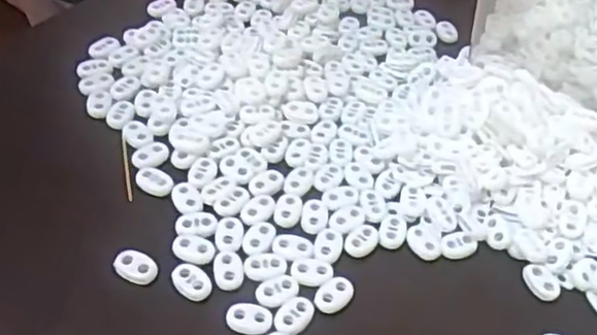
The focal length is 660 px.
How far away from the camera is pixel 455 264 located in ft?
1.20

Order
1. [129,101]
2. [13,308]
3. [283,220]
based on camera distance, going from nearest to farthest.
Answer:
[283,220]
[129,101]
[13,308]

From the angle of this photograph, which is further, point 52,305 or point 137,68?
point 52,305

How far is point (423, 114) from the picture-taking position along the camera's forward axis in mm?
419

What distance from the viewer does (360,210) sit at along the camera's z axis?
38.1cm

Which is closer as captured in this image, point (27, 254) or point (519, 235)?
point (519, 235)

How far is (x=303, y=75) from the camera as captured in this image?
17.65 inches

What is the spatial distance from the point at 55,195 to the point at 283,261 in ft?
1.24

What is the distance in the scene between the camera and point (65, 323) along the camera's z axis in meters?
0.68

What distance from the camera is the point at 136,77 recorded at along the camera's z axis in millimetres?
441

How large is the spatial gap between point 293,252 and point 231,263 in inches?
1.33

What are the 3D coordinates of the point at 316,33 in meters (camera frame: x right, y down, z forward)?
(0.013, -0.099, 0.487)

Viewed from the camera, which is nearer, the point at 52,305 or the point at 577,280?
the point at 577,280

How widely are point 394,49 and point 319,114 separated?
3.87 inches

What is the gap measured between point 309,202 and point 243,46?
13.7 centimetres

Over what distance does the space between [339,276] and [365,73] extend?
0.17 m

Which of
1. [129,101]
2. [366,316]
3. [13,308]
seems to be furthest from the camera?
[13,308]

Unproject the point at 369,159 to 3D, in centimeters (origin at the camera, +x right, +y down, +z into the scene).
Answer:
(4.4, -0.5, 40.9)

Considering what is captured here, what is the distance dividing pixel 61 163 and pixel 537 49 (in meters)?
0.45

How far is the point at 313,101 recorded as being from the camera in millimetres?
436

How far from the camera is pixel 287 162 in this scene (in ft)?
1.32

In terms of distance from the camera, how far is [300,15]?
0.50 meters

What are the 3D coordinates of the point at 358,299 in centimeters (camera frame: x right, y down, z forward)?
(3.1, 6.8, 34.3)
